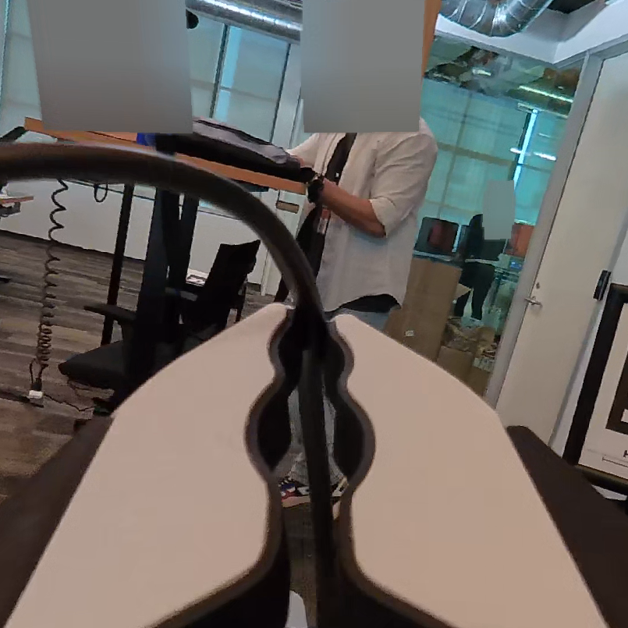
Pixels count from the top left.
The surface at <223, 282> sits 7.4 ft from the camera.
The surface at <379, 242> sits 7.3 ft from the camera.
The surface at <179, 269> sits 9.2 ft from the camera.
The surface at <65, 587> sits 0.2 ft from the camera.
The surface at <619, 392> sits 3.1 ft from the camera.
